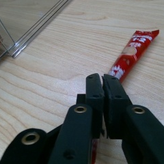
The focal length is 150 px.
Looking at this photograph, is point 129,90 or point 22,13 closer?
point 129,90

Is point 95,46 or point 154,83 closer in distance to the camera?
point 154,83

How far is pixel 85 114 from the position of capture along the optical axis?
69 mm

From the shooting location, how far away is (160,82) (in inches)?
5.07

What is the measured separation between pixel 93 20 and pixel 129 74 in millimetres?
96

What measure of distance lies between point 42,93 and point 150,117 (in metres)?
0.100

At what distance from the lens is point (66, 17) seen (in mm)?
207

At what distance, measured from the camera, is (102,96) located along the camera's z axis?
8.0cm

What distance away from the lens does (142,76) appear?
5.33 inches

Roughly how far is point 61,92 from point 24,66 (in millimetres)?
56

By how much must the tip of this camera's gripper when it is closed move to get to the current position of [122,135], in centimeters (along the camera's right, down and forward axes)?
(0.8, 2.2, -3.4)

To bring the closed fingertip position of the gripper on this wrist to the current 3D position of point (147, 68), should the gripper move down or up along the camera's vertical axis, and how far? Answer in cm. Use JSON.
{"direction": "up", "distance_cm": 1.9}

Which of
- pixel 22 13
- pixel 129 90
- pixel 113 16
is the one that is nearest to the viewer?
pixel 129 90

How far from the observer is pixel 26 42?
0.181 m

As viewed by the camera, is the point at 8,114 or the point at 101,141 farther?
the point at 8,114

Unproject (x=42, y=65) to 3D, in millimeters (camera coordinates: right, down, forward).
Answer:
(-42, -18, 160)

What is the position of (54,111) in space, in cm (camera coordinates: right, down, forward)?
(-2.3, 2.5, 12.8)

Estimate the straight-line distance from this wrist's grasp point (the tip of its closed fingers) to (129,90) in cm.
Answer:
3.3

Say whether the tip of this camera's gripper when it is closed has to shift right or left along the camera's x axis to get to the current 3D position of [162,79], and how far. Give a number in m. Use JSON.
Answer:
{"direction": "right", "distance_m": 0.059}

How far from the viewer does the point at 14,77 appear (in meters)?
0.156

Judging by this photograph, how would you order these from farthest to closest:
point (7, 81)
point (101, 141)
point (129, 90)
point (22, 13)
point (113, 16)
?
point (22, 13) > point (113, 16) > point (7, 81) > point (129, 90) > point (101, 141)

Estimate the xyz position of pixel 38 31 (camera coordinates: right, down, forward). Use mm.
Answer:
(-55, -65, 191)

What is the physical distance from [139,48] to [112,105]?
0.292ft

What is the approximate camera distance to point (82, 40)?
0.175 meters

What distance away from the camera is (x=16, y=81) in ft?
0.501

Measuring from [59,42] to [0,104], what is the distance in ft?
0.305

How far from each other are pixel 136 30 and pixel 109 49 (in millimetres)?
45
